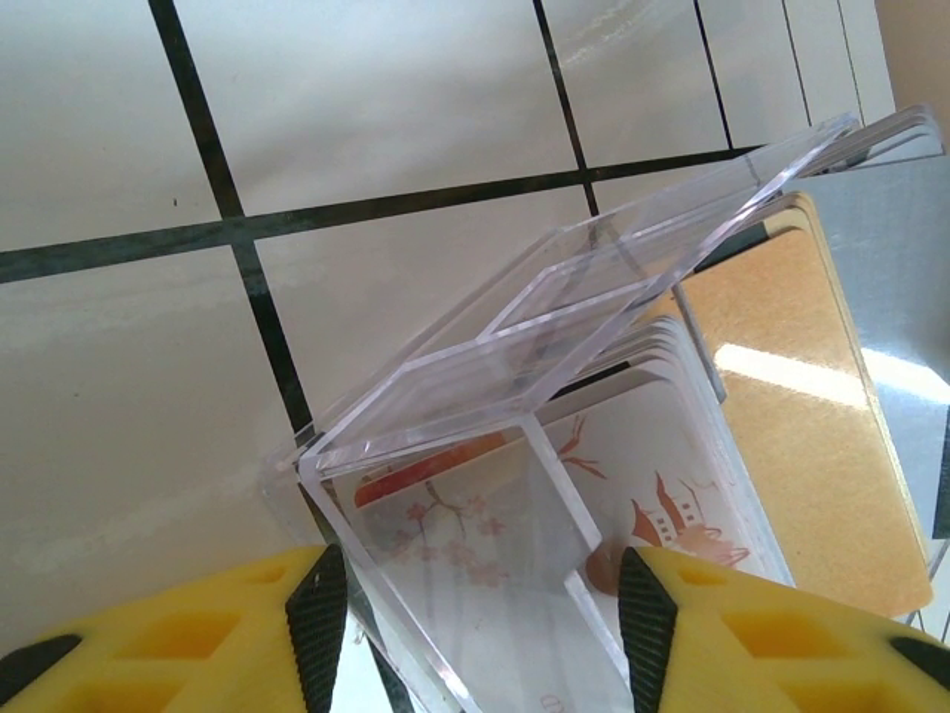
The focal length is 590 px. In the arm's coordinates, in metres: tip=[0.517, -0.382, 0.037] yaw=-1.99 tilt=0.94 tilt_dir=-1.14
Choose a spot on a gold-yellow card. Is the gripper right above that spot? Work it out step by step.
Gold-yellow card: pixel (802, 401)
Where the gripper would land: (481, 573)
Error right in the picture ≈ 0.044 m
Error up in the picture ≈ 0.028 m
Picture right, in the arm's axes = (cos(yaw), sin(yaw)) = (cos(-1.99), sin(-1.99)) = (-0.407, -0.913)
Picture up, in the arm's axes = (-sin(yaw), cos(yaw)) = (0.913, -0.407)
Move = error right · picture right + error up · picture up = 0.044 · (-0.407, -0.913) + 0.028 · (0.913, -0.407) = (0.008, -0.052) m
Goal = tip + move = (0.517, -0.382) + (0.008, -0.052) = (0.525, -0.434) m
Distance to move = √(0.008² + (-0.052)²) = 0.053 m
Lined up (within 0.02 m)? 0.053 ≥ 0.02, so no
